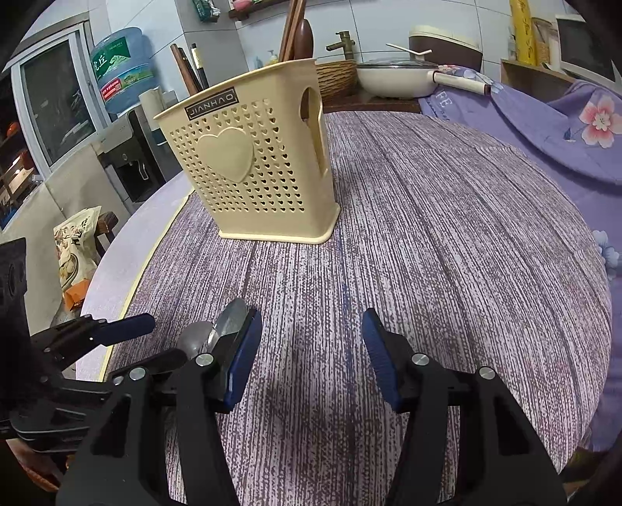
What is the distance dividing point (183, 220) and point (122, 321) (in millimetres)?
206

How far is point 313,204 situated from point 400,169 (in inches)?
6.32

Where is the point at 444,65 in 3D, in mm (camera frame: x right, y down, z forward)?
(461, -640, 538)

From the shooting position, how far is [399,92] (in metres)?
0.577

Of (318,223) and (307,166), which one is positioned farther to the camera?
(318,223)

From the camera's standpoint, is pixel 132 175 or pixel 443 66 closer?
pixel 443 66

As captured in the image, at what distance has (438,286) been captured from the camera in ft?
0.520

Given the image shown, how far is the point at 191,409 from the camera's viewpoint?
5.1 cm

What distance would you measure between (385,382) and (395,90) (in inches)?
30.20

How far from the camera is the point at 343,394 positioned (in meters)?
0.123

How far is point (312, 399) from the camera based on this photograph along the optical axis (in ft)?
0.409

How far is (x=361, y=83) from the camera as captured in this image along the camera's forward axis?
0.648 meters

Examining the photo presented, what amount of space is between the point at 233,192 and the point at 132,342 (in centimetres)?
18.3

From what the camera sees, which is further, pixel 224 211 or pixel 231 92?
pixel 224 211

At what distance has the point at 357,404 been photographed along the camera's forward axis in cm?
11.7

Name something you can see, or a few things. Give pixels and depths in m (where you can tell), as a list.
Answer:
- pan (393, 79): 0.542 m
- spoons (229, 323): 0.157 m
- snack bag (74, 249)
- striped purple cloth (446, 217): 0.206 m
- wooden spoon (305, 37)
- water dispenser (120, 70)

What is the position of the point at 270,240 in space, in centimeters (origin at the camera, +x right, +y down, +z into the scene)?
(-4.0, -1.0, 23.5)

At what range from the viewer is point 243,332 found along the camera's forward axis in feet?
0.317
